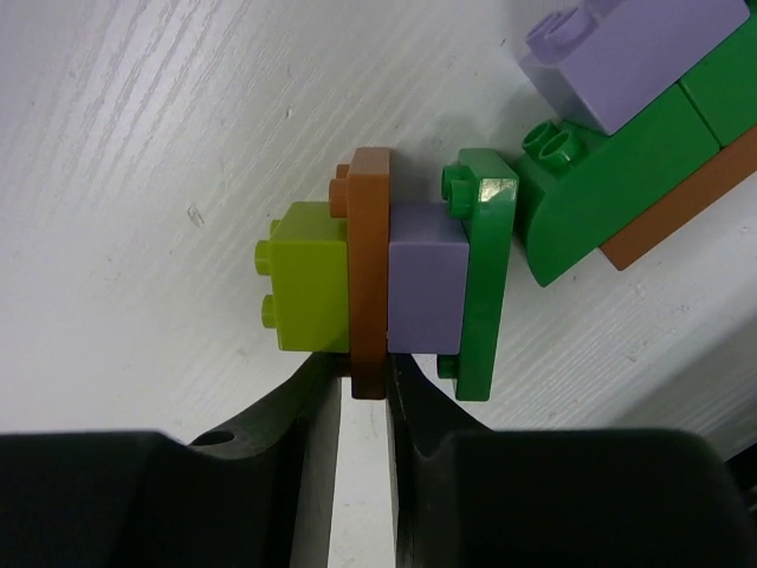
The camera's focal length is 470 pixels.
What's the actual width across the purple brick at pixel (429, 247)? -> To grasp the purple brick at pixel (429, 247), the gripper must open about 1.9cm.
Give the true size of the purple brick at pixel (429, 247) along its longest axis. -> The maximum extent of the purple brick at pixel (429, 247) is roughly 4.2cm.
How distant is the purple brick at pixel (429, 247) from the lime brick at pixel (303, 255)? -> The 3D distance between the lime brick at pixel (303, 255) and the purple brick at pixel (429, 247) comes to 3.1cm.
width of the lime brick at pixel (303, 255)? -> Side to side, the width of the lime brick at pixel (303, 255) is about 1.9cm.
